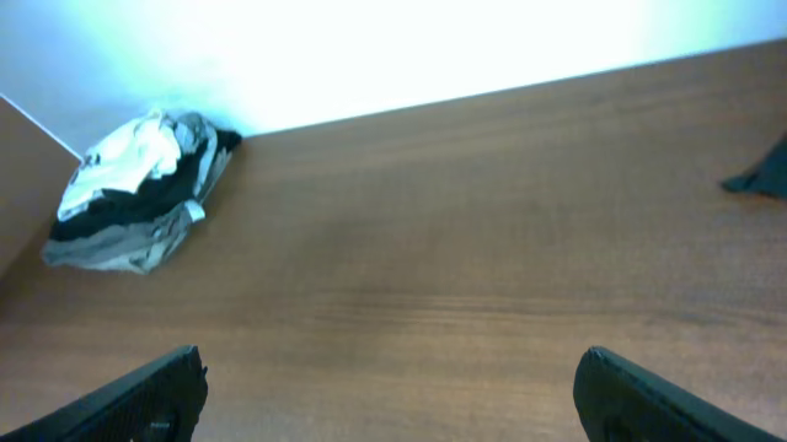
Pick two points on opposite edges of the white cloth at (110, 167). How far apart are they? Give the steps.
Physical size ≈ 21.3 cm
Edge pixels: (65, 190), (174, 136)
Size in the image = √((174 - 65)² + (190 - 136)²) = 122 px
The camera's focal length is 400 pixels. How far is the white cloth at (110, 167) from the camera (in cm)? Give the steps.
Depth = focal length · physical size / size in the image = 400 · 21.3 / 122 = 69.8 cm
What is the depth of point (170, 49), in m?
0.702
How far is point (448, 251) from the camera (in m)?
0.506
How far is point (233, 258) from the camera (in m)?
0.625
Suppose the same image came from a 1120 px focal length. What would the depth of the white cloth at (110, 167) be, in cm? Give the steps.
Depth = focal length · physical size / size in the image = 1120 · 21.3 / 122 = 195.5 cm
